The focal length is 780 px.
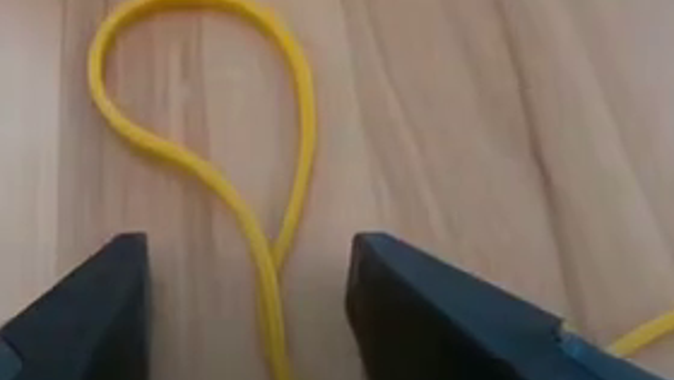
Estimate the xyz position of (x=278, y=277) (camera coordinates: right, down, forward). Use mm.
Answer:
(-9, 13, 116)

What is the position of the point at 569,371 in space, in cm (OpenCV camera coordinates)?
(1.9, 1.5, 7.3)

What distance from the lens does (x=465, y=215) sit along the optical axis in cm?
12.6

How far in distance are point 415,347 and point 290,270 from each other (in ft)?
0.11

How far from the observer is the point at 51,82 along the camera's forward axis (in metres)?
0.12

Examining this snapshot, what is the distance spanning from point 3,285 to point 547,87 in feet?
0.30

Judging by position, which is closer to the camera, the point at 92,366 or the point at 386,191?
the point at 92,366

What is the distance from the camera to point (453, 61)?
0.14 m

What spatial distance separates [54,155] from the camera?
0.12 metres

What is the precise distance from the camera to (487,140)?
0.13 m

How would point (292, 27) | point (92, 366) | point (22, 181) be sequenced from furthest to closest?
point (292, 27) > point (22, 181) > point (92, 366)

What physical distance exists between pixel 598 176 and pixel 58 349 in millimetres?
94

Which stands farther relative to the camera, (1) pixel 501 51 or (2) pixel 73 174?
(1) pixel 501 51

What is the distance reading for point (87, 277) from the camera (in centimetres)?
8.7

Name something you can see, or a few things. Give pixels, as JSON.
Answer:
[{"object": "yellow rubber band", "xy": [265, 275]}]

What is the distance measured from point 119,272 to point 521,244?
2.53 inches

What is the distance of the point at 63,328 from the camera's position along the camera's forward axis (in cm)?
7.3

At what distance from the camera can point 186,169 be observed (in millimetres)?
119
